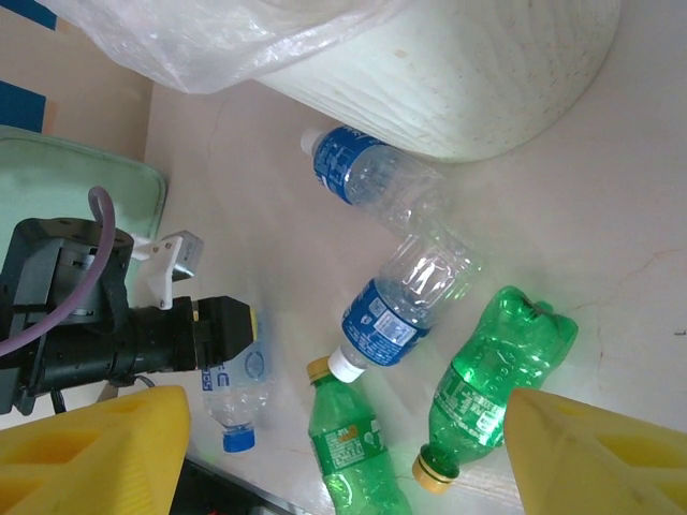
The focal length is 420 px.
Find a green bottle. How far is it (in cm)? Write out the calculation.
Pixel: (351, 453)
Opposite edges: (316, 455), (379, 431)
Apparent size = sqrt((379 - 316)^2 + (455 - 431)^2) = 67 px
Physical size: about 5.6 cm
Depth = focal length * physical size / apparent size = 420 * 5.6 / 67 = 35.1 cm
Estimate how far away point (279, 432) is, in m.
0.454
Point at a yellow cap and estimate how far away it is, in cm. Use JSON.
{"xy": [430, 480], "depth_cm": 30.7}
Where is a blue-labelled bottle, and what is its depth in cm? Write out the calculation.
Pixel: (433, 268)
Opposite edges: (369, 281), (425, 334)
Apparent size = sqrt((425 - 369)^2 + (334 - 281)^2) = 77 px
Physical size: about 6.1 cm
Depth = focal length * physical size / apparent size = 420 * 6.1 / 77 = 33.3 cm
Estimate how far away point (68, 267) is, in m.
0.278
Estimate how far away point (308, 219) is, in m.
0.464
